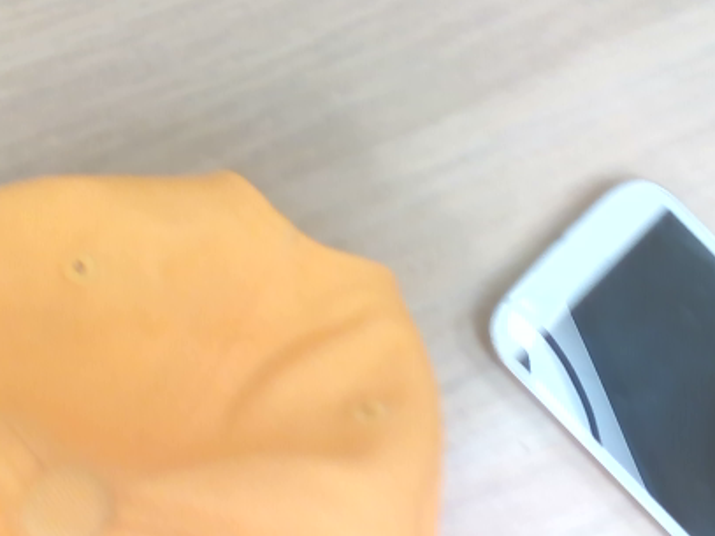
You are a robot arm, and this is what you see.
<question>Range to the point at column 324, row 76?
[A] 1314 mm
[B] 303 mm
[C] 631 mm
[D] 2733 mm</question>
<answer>B</answer>
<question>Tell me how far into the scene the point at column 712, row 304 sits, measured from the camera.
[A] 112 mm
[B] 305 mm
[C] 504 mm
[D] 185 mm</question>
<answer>B</answer>
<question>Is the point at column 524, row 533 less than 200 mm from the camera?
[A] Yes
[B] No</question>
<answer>B</answer>
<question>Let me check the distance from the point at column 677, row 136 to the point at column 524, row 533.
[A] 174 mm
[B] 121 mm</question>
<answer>B</answer>
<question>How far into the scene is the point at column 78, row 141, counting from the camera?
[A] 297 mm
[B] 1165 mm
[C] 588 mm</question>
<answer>A</answer>
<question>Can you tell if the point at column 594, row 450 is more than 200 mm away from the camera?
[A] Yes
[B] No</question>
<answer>A</answer>
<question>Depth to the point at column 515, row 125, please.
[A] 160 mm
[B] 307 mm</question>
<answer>B</answer>
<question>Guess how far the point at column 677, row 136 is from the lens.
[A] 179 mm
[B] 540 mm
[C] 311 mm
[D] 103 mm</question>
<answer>C</answer>
